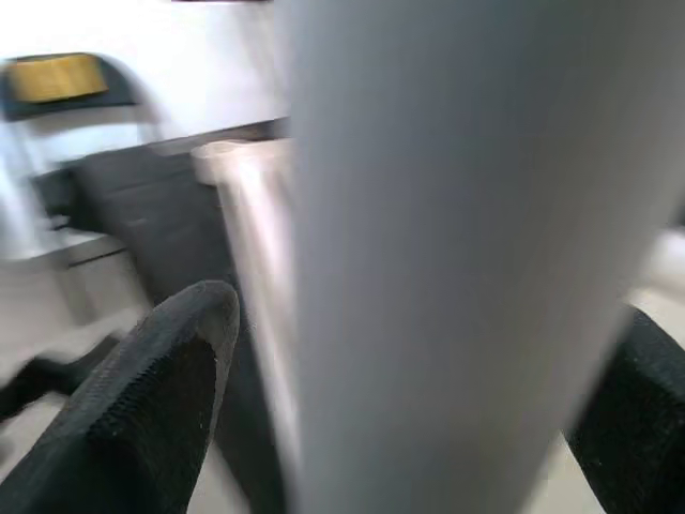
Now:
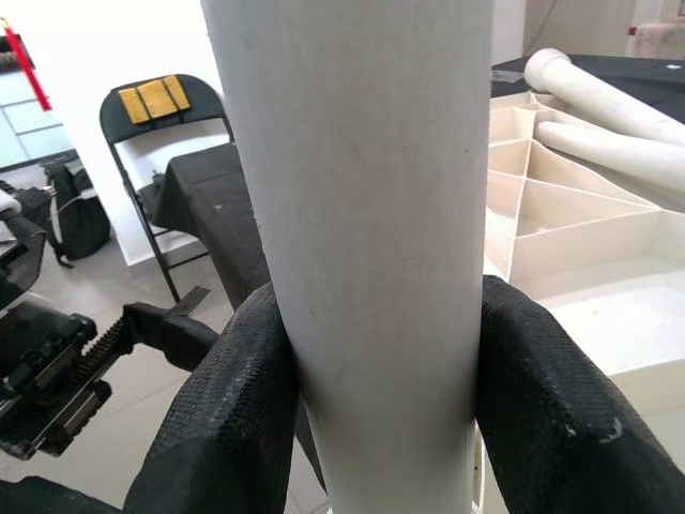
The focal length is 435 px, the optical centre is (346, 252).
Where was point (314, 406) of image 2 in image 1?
on the gripper
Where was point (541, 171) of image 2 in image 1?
hidden
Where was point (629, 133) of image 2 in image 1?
hidden
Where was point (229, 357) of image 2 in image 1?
on the gripper
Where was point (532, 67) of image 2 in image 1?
hidden
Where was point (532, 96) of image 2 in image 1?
hidden
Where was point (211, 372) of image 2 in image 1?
on the gripper
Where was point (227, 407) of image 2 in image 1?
on the gripper
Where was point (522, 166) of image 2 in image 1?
hidden
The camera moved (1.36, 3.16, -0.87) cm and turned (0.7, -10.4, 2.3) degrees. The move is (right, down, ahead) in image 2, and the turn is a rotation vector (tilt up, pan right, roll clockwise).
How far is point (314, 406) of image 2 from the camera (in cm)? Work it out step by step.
In image 1: it moves with the camera, so can't triangulate
Depth ~ 7.8 cm
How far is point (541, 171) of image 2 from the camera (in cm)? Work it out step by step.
In image 1: hidden, so can't triangulate
Depth ~ 40.9 cm
